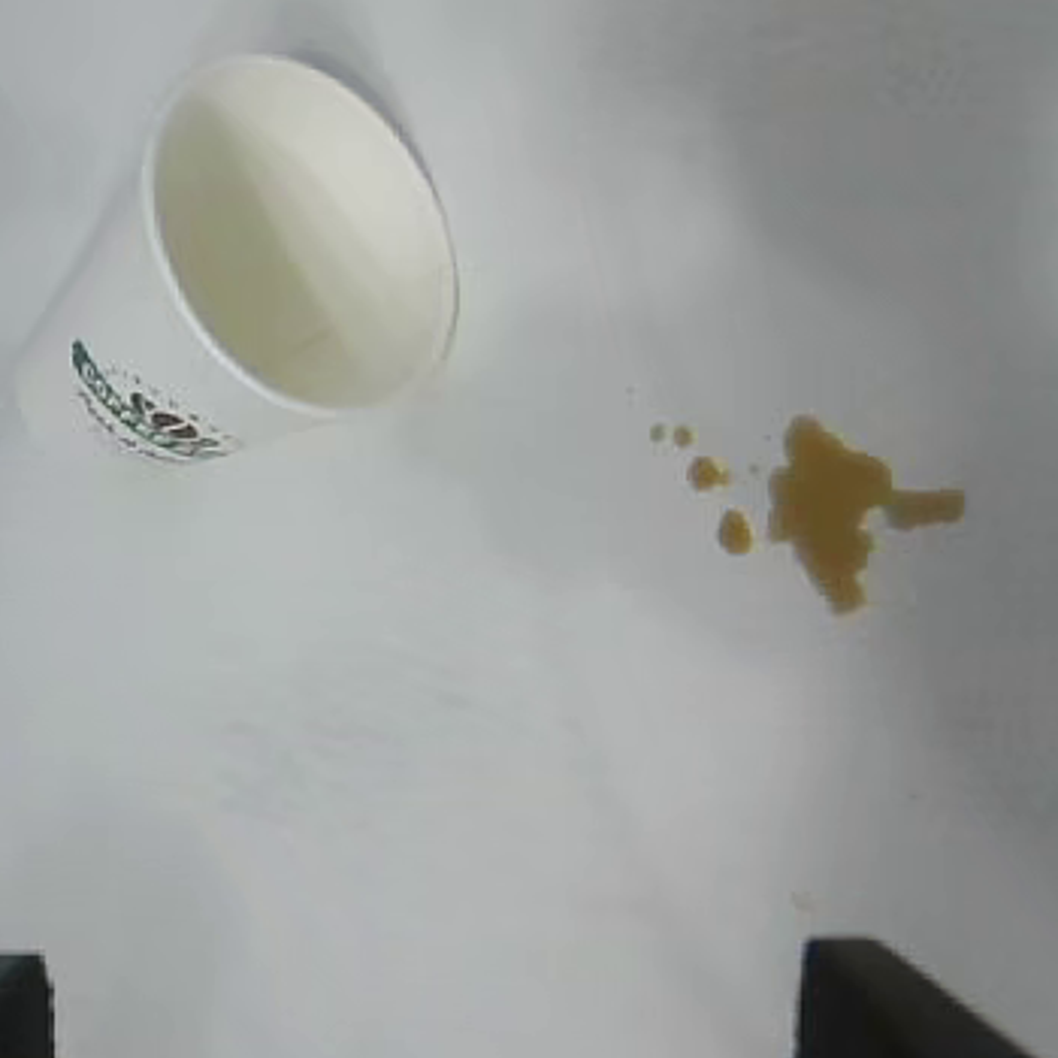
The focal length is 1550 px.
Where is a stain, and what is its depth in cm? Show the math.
Position in the image: (829, 485)
Endpoints: (819, 587), (881, 459)
Span in pixels = √((881 − 819)² + (587 − 459)²) = 142 px
Physical span ≈ 2.7 cm
Distance from the camera = focal length × physical span ÷ span in pixels = 1550 × 2.7 ÷ 142 = 29.5 cm
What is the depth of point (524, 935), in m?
0.372
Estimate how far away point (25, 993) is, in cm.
11.1
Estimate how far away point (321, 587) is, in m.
0.411
